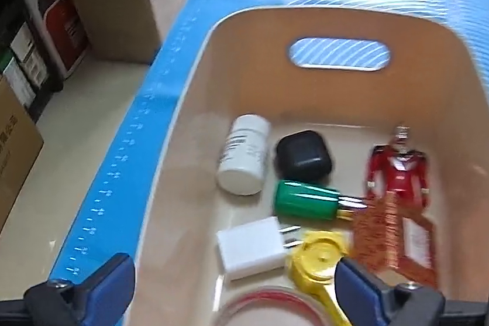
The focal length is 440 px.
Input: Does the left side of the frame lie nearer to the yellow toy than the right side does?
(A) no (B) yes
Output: A
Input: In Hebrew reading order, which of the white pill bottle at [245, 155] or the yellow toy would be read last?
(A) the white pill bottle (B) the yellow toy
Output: A
